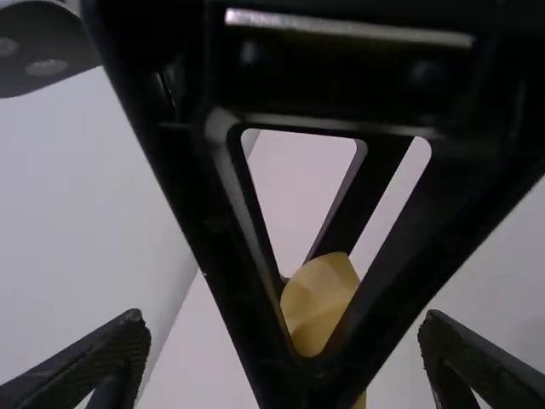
point 315,210 depth beyond point 417,328 = 0.12 metres
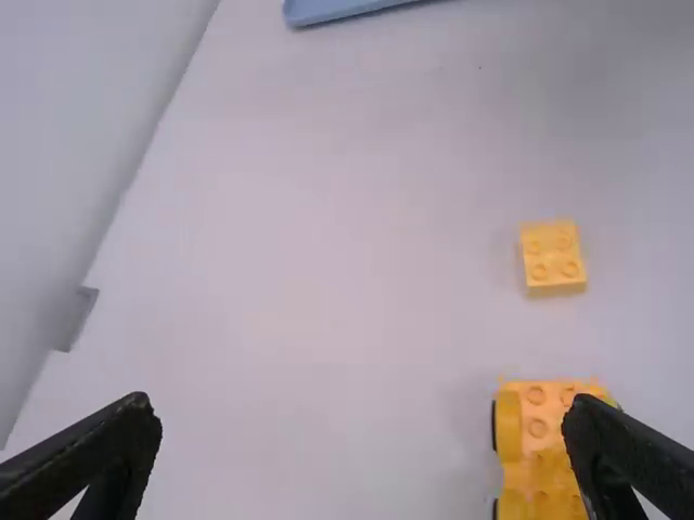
point 65,25 depth beyond point 547,174 = 0.14 metres
